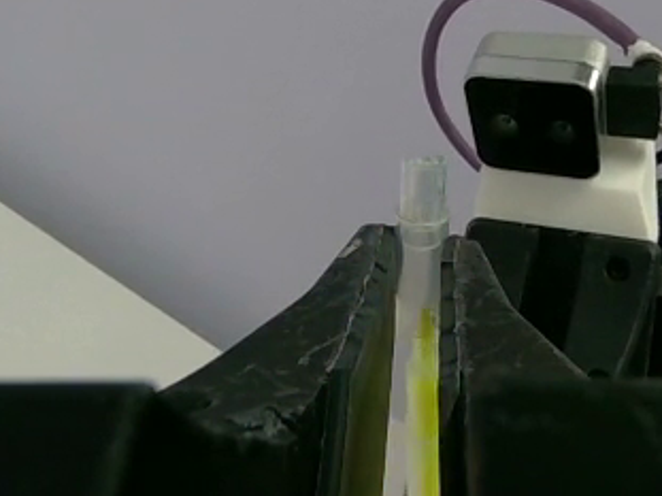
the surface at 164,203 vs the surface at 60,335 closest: the surface at 60,335
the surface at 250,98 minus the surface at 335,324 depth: 0.634 m
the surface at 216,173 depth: 0.766 m
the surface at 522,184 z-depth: 0.267 m
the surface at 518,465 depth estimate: 0.032 m
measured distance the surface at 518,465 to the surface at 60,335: 0.681 m
